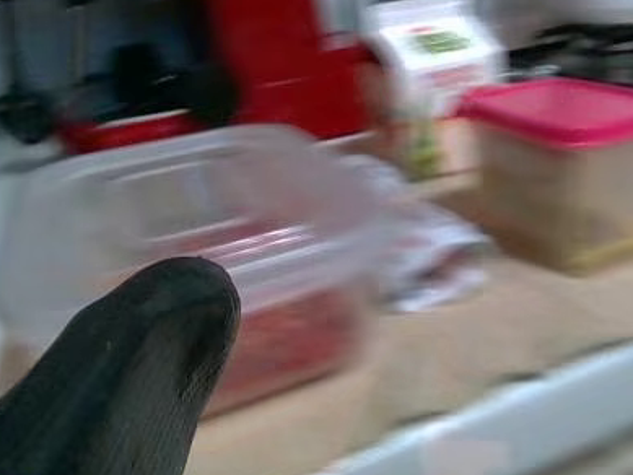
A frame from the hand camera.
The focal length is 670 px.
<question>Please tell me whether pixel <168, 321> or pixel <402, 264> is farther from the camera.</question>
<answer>pixel <402, 264></answer>
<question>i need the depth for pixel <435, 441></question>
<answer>8.3 in</answer>
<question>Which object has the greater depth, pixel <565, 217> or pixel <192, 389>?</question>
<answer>pixel <565, 217></answer>
